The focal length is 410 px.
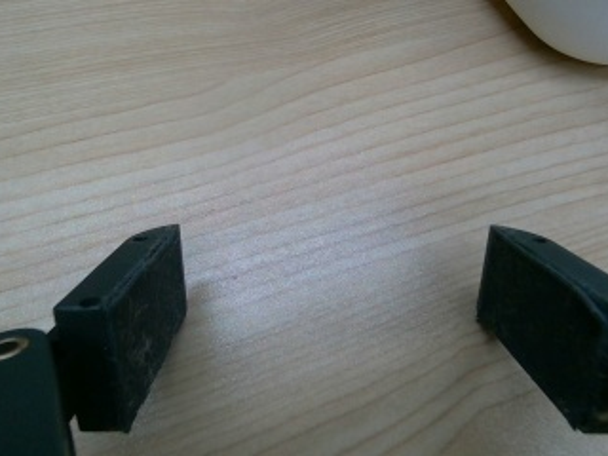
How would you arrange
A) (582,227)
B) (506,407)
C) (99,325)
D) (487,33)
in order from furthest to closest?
(487,33) → (582,227) → (506,407) → (99,325)

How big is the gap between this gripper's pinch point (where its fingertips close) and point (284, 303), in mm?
30

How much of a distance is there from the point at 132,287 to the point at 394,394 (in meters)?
0.089

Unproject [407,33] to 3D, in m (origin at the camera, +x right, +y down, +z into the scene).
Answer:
(0.047, -0.089, 0.188)

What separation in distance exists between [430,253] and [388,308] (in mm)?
26

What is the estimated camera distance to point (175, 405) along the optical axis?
0.393ft

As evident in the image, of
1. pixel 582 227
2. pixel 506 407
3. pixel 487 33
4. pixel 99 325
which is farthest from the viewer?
pixel 487 33

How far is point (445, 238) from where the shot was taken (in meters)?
0.149

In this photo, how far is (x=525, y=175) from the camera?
163 mm

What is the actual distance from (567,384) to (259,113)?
0.132 meters

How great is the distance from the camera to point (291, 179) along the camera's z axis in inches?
6.03

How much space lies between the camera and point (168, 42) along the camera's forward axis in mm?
175

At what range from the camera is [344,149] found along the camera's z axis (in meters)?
0.160

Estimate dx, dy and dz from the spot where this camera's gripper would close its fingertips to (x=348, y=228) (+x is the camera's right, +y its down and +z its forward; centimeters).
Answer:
(1.0, -0.7, 3.3)

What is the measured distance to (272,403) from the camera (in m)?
0.122

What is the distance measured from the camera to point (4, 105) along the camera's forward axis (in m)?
0.156

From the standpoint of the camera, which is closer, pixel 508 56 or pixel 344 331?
pixel 344 331

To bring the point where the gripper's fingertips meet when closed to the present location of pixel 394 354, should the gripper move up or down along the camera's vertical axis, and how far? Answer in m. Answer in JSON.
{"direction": "down", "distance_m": 0.032}

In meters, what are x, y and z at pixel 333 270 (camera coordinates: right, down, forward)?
(0.010, 0.014, 0.140)

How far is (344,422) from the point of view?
122mm

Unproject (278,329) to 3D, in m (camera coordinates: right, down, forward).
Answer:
(-0.008, 0.032, 0.131)

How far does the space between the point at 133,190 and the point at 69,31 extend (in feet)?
0.287

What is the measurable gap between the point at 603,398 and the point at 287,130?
0.414ft

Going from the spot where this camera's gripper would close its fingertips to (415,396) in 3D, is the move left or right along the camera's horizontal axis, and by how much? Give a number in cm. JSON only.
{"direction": "right", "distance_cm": 2.8}

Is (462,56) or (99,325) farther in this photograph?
(462,56)

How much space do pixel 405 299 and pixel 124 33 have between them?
0.160 metres
